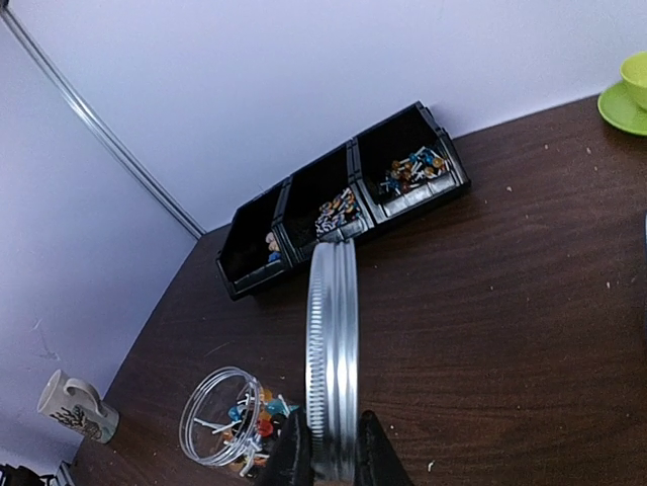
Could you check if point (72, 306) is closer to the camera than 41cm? no
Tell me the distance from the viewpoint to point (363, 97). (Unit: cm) Roughly 52.3cm.
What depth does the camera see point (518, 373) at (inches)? 8.5in or so.
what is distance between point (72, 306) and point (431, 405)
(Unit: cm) Around 78.0cm.
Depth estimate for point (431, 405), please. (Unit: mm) Maybe 241mm.
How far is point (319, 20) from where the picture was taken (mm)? Somewhere near 451mm.
